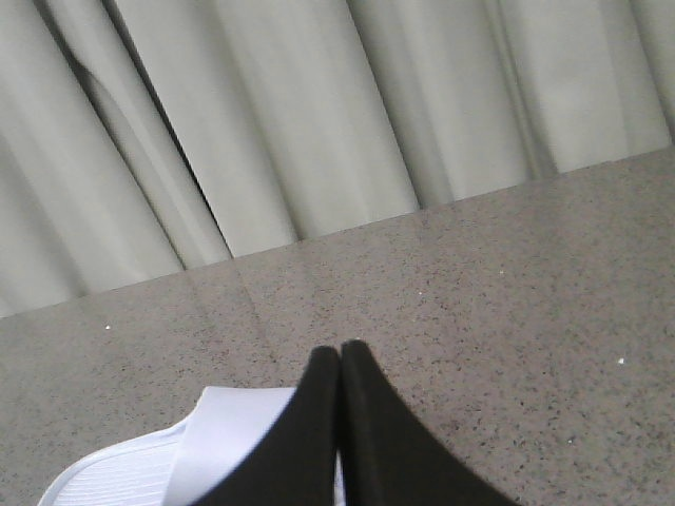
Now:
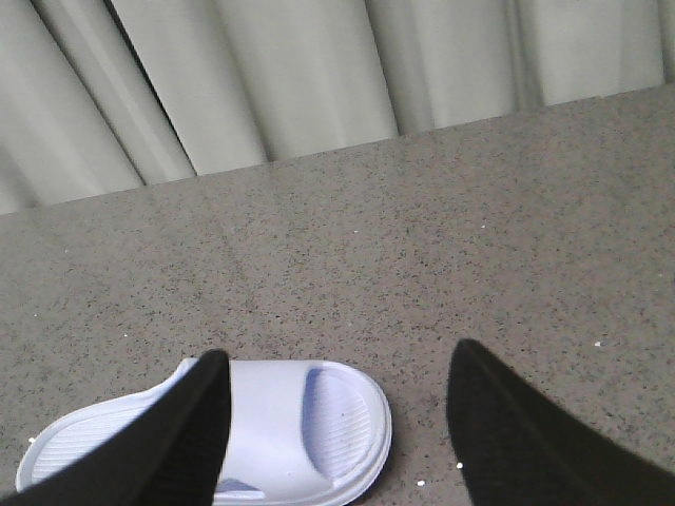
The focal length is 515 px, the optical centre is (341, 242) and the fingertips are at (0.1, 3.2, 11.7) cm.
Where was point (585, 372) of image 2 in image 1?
[610, 387]
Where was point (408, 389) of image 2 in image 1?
[428, 416]
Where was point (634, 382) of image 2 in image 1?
[662, 391]
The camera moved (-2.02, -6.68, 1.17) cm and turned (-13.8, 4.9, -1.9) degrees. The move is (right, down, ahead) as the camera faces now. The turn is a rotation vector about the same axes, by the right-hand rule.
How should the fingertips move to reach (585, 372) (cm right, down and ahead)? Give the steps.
Match in image 1: (610, 387)
Lens distortion: small
Corrected for the turn = (610, 387) rotated by (13.8, -4.9, 1.9) degrees = (545, 264)
Shift in y = 264 − 372 = -108 px
Pixels from centre = 264 − 242 = 22 px
Depth = (focal length × move down − pixels from centre × move ahead) ÷ shift = (515 × (-6.68) − 22 × 1.17) ÷ (-108) = (-3440.2 − 25.74) ÷ (-108) = -3465.94 ÷ (-108) = 32.1 cm
Right of the camera = (x − centre x) × depth ÷ focal length = (585 − 341) × 32.1 ÷ 515 = 15.2 cm
Down from the camera = (y − centre y) × depth ÷ focal length = (372 − 242) × 32.1 ÷ 515 = 8.1 cm
From the fingertips = (right, down, depth) − fingertips = (15.2, 8.1, 32.1) − (0.1, 3.2, 11.7) = (15.1, 4.9, 20.4) cm
Between the fingers? no
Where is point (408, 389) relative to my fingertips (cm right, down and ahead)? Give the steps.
Match in image 1: (428, 416)
Lens distortion: small
Corrected for the turn = (428, 416) rotated by (13.8, -4.9, 1.9) degrees = (376, 287)
Shift in y = 287 − 389 = -102 px
Pixels from centre = 287 − 242 = 45 px
Depth = (focal length × move down − pixels from centre × move ahead) ÷ shift = (515 × (-6.68) − 45 × 1.17) ÷ (-102) = (-3440.2 − 52.65) ÷ (-102) = -3492.85 ÷ (-102) = 34.2 cm
Right of the camera = (x − centre x) × depth ÷ focal length = (408 − 341) × 34.2 ÷ 515 = 4.4 cm
Down from the camera = (y − centre y) × depth ÷ focal length = (389 − 242) × 34.2 ÷ 515 = 9.8 cm
From the fingertips = (right, down, depth) − fingertips = (4.4, 9.8, 34.2) − (0.1, 3.2, 11.7) = (4.3, 6.6, 22.5) cm
Between the fingers? no
